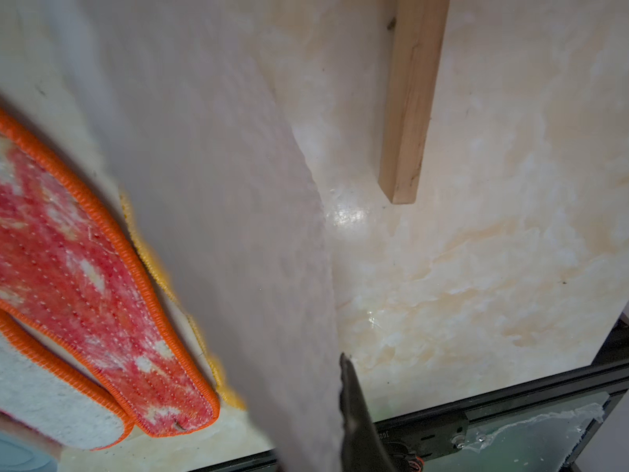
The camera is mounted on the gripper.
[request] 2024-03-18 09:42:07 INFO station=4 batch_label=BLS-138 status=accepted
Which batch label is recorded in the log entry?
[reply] BLS-138
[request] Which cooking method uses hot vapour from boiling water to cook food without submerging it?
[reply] Steaming
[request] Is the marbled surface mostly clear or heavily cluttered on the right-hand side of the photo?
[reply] Mostly clear
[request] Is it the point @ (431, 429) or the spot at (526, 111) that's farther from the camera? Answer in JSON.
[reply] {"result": "point @ (431, 429)"}
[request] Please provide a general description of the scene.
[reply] The photo shows a pale, glossy surface with a cream and beige marbled pattern, with a length of wood near the top. A blurred, whitish piece of material crosses the view close to the camera, and flat, curved fabric pieces with orange edging lie to the left. A dark frame runs along the lower right edge.
